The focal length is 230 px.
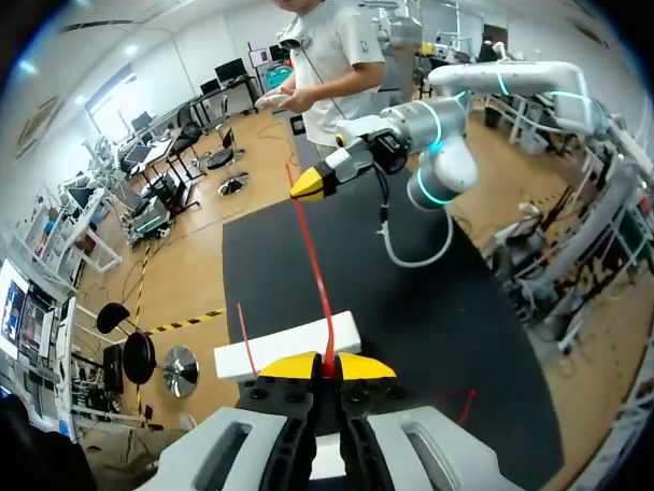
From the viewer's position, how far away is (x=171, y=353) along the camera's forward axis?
123.5cm

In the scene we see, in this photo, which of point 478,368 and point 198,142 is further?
point 198,142

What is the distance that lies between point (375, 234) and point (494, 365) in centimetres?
46.1

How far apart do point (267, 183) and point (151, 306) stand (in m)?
1.618

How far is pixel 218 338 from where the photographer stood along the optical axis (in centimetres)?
129.7

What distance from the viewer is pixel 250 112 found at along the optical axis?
381.7cm

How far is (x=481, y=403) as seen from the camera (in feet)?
1.027

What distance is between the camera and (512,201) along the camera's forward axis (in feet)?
5.178

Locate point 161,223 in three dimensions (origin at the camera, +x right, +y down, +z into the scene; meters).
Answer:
(-1.814, -0.263, 2.022)

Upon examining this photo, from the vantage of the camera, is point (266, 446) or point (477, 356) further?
point (477, 356)

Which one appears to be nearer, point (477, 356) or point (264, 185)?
point (477, 356)

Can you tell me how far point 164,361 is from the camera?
1.221 meters

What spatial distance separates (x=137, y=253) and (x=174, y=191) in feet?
2.870

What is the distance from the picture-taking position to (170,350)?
1247 millimetres

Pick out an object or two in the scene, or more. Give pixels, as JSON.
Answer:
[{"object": "tape", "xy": [312, 264]}]

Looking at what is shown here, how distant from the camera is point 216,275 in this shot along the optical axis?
1.593 meters

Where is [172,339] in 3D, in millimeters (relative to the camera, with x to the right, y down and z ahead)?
(-1168, 692, 1319)

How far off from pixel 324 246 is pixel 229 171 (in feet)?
7.689
